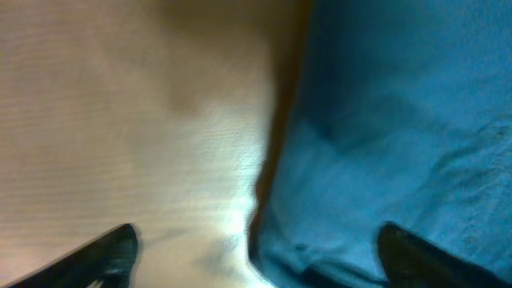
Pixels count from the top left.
Q1. With a tolerance of 4 centimetres, is the gripper pointed at the navy garment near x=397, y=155? Yes or no?
A1. no

Q2. Looking down the gripper's axis, how far ahead of the tips is the navy garment in centimeters? Roughly is fine. Number only.
A2. 8

